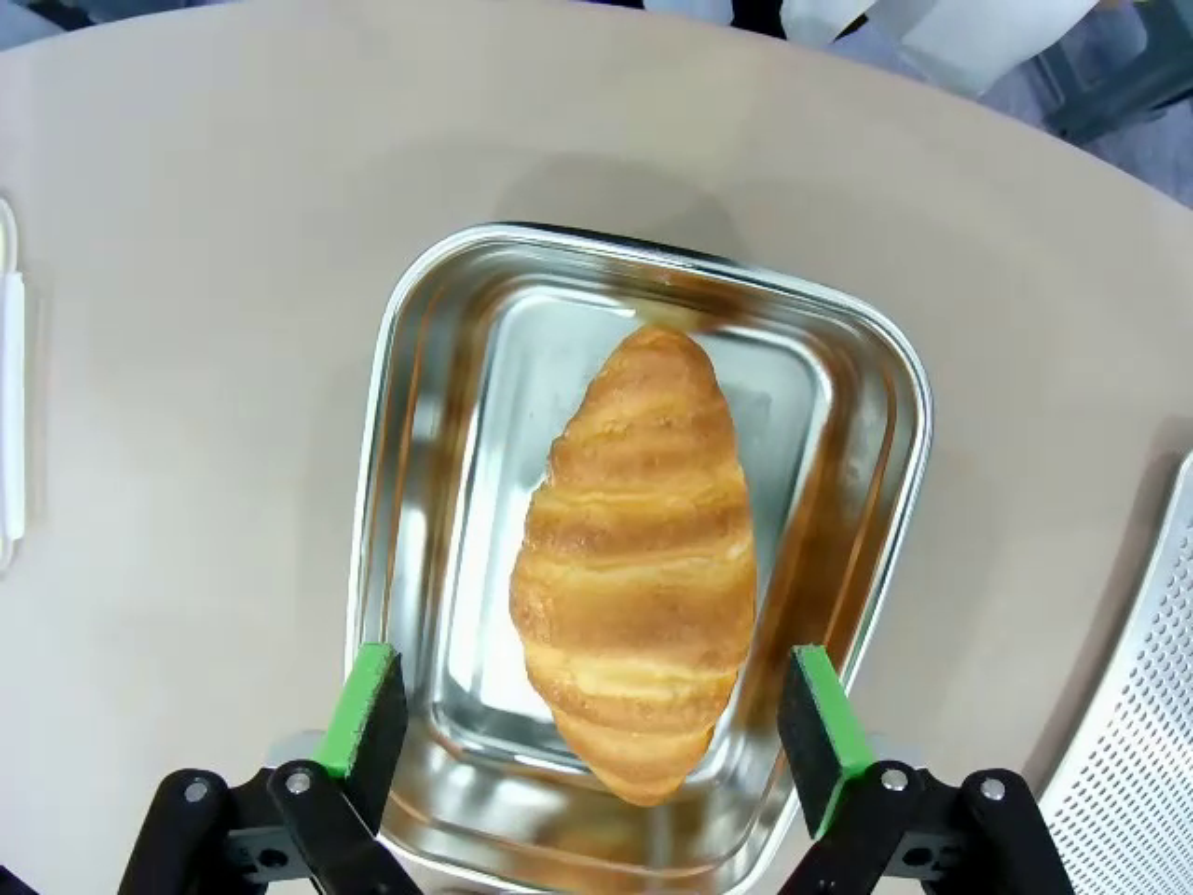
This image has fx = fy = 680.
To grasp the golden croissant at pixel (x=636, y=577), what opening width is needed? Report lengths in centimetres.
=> 6.1 cm
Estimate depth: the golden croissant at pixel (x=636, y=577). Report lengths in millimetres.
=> 163 mm
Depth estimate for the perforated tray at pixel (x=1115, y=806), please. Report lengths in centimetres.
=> 21.8 cm
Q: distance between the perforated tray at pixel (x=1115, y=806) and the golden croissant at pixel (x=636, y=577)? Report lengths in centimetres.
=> 27.5 cm
